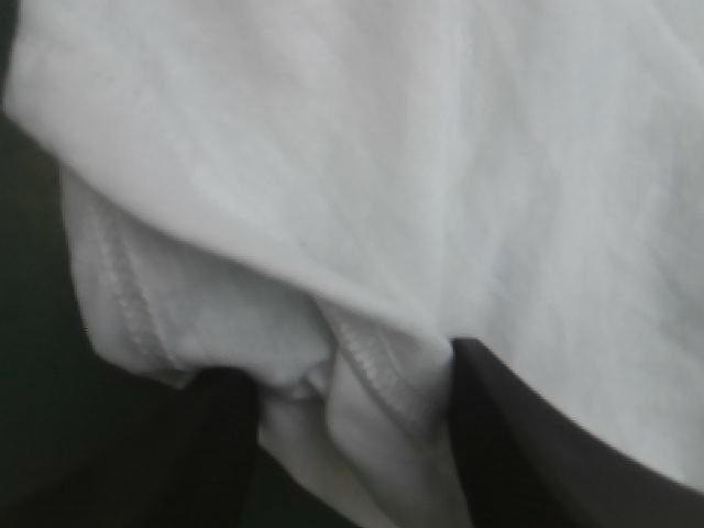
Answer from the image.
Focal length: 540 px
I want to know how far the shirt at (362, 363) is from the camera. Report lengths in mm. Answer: Roughly 108 mm
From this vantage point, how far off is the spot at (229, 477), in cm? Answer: Roughly 9.7 cm
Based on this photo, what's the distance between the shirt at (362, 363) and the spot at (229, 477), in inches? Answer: Roughly 1.2 in
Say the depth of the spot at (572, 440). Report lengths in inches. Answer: Roughly 3.1 in
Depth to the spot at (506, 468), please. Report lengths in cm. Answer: Roughly 8.2 cm
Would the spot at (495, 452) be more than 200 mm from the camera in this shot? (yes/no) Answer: No
